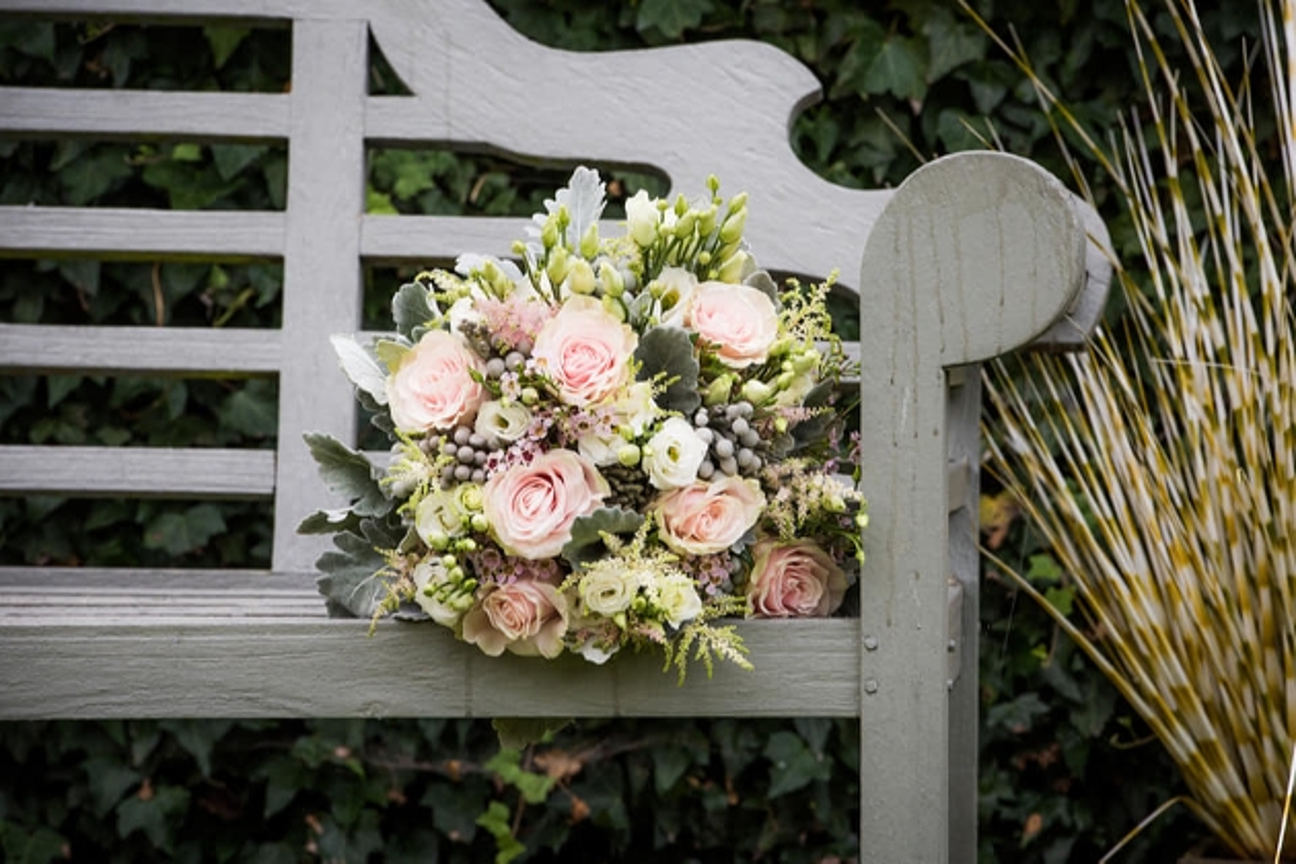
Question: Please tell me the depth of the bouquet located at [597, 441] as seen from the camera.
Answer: 110.6cm.

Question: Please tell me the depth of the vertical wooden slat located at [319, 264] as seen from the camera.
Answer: 154.0cm.

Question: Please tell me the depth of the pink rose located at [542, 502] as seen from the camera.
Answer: 108.3cm.

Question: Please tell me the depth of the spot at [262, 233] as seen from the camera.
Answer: 154.5cm.

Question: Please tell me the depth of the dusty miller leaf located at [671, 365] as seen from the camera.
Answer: 112.3cm.

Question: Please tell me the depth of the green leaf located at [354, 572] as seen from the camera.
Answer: 117.1cm.

